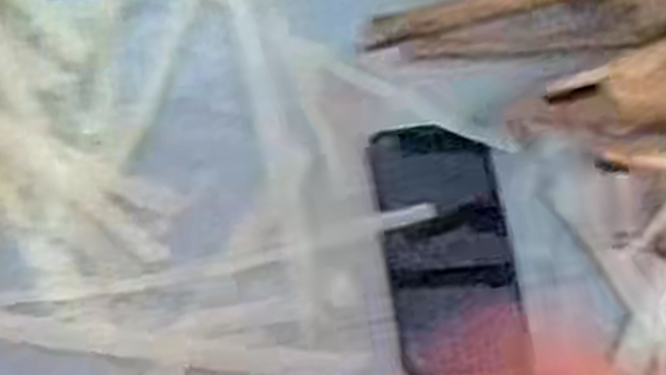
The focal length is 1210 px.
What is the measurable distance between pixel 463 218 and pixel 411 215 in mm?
32

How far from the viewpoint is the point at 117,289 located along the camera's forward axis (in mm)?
726

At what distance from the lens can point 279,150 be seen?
29.38 inches

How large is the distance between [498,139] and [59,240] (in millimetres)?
279

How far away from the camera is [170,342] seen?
71.4 cm

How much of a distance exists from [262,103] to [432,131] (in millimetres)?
110

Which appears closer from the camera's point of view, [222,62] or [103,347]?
[103,347]

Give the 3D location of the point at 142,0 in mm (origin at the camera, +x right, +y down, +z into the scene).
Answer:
(-127, -124, 799)

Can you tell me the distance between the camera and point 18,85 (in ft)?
2.545

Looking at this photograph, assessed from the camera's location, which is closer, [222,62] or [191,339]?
[191,339]

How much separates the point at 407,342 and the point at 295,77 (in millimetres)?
190

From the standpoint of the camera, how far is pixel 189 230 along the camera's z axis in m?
0.743

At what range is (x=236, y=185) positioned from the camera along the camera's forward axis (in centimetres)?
75.2

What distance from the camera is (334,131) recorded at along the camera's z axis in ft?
2.529

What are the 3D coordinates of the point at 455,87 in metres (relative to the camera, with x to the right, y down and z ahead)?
(0.079, -0.065, 0.781)

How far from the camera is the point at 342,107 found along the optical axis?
78.1 cm

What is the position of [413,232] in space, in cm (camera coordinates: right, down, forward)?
(4.9, 2.7, 74.3)

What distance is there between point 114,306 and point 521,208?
0.253 meters

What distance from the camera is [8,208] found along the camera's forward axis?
2.434ft

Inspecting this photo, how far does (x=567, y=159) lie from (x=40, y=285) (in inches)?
12.91
